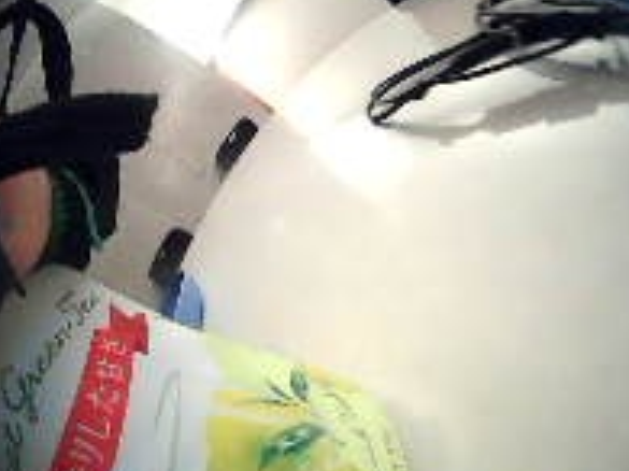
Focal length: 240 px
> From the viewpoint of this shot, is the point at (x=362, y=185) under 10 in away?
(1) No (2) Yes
2
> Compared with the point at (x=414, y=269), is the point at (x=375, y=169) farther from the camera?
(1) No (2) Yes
2
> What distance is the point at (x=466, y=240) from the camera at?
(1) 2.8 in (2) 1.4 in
1
